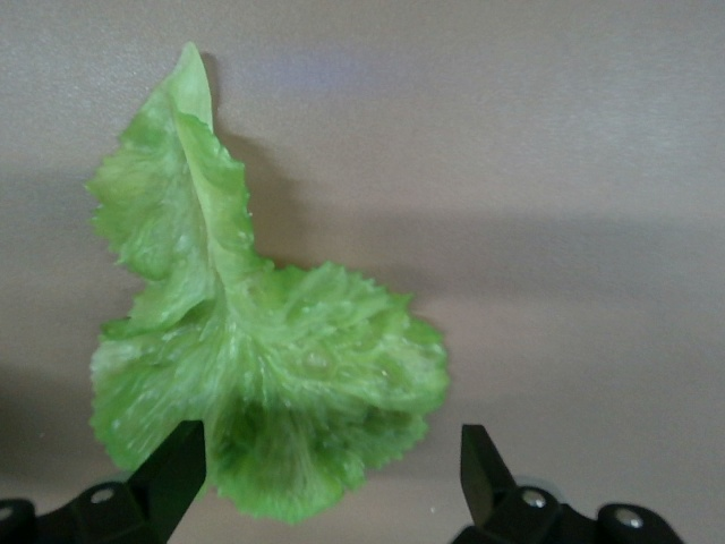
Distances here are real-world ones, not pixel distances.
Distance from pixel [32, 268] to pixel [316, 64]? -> roughly 12.5 centimetres
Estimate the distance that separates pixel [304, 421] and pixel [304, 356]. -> roughly 2.6 centimetres
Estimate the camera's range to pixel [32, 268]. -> roughly 15.7 centimetres
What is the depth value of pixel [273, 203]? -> roughly 15.4 centimetres
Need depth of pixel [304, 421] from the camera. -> roughly 16.4 centimetres
